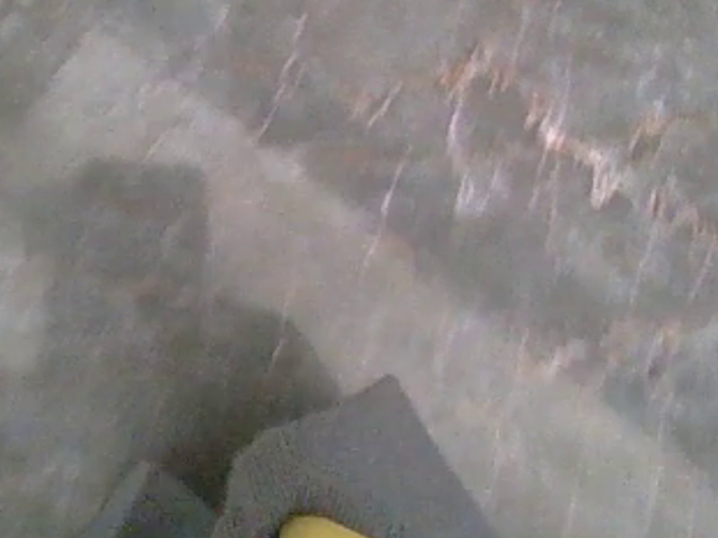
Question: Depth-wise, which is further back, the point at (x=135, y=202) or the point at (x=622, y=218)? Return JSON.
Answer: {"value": "point at (x=622, y=218)"}

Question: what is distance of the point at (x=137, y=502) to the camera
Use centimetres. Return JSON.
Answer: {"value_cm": 14.6}

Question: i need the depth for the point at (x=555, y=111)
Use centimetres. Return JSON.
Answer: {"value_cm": 16.3}

